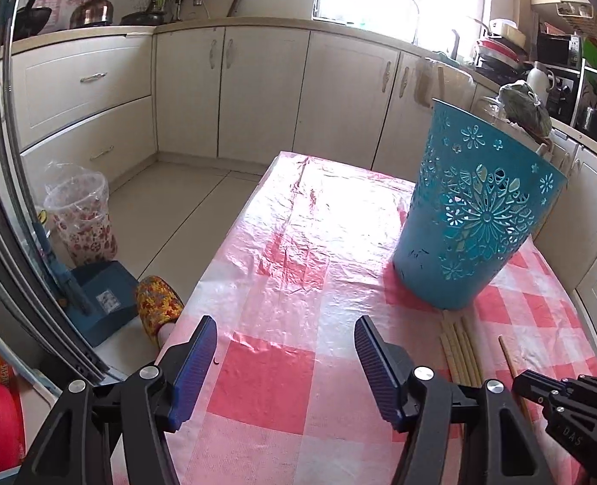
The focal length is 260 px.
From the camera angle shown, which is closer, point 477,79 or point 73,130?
point 73,130

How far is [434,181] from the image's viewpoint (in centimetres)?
17.9

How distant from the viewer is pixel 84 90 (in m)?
0.62

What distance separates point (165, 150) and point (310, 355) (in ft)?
4.70

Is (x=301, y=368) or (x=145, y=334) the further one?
(x=145, y=334)

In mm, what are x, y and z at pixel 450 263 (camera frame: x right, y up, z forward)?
(121, -16, 185)

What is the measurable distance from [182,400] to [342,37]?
1178 mm

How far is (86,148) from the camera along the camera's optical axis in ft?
2.42

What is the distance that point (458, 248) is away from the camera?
0.575 ft

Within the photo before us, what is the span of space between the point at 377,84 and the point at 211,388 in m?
1.15

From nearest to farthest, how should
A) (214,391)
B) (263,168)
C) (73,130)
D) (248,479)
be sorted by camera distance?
(248,479)
(214,391)
(73,130)
(263,168)

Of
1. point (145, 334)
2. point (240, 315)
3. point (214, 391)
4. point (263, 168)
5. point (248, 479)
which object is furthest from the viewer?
point (263, 168)

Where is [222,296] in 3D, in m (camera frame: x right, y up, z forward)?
(-0.054, -0.039, 0.180)

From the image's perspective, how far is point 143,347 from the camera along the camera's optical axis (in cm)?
53.7

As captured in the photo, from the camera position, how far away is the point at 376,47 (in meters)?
0.82

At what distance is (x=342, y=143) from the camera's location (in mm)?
1112

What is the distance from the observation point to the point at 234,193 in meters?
1.14

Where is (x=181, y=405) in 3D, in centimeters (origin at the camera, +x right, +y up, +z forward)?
(-3.6, -5.0, 6.4)

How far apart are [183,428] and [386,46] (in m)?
1.21

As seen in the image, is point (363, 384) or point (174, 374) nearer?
point (174, 374)

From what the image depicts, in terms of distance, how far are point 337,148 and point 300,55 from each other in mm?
452

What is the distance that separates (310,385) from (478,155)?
0.18 m

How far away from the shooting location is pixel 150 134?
114.1 cm
